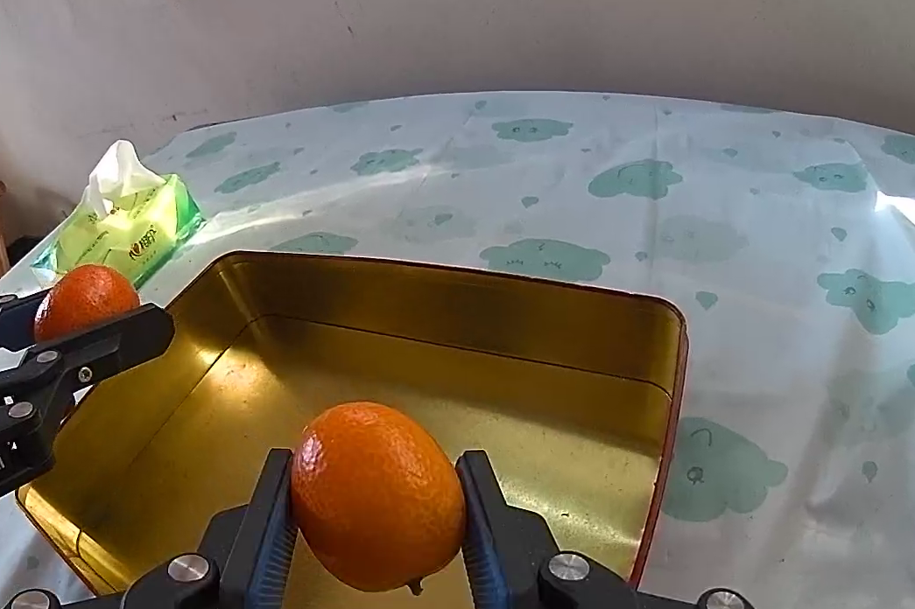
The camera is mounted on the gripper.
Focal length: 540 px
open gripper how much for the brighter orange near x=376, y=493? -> To fit around the brighter orange near x=376, y=493, the fingers should spread 1.3in.
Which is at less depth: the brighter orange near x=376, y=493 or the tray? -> Out of the brighter orange near x=376, y=493 and the tray, closest to the camera is the brighter orange.
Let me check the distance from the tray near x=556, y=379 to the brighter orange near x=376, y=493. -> Between the tray near x=556, y=379 and the brighter orange near x=376, y=493, the distance is 5.8in.
